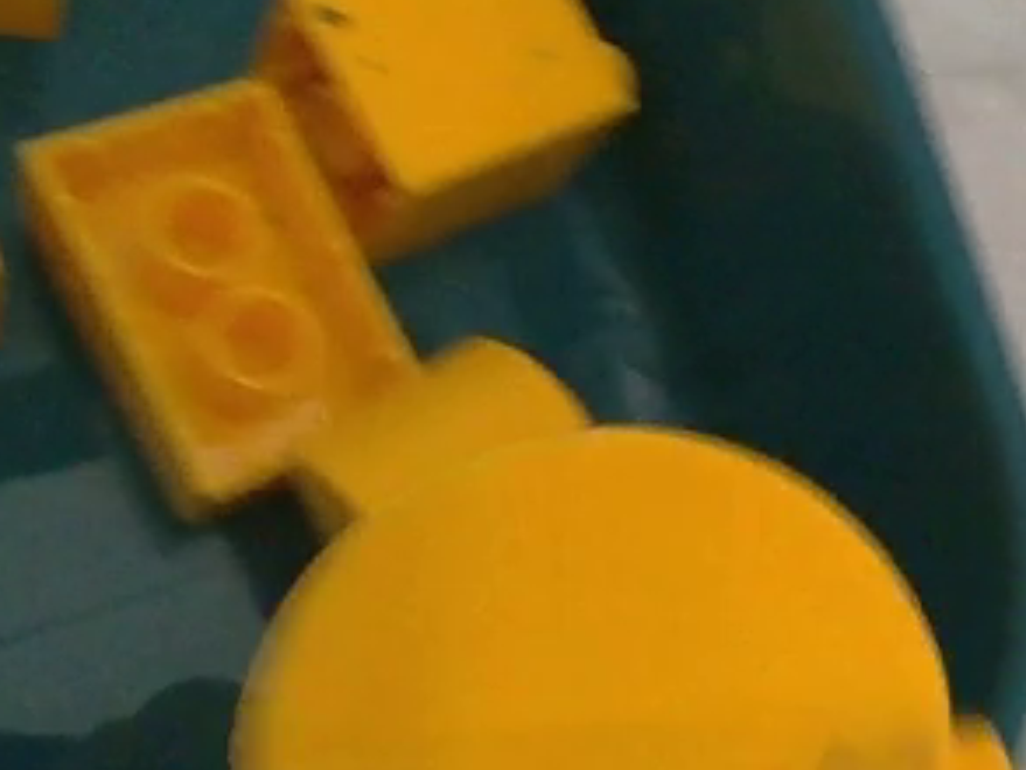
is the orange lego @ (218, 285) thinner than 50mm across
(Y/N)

Y.

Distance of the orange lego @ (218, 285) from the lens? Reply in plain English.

The distance between the lens and the orange lego @ (218, 285) is 171mm.

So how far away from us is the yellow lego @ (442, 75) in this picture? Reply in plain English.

The camera depth at the yellow lego @ (442, 75) is 183mm.

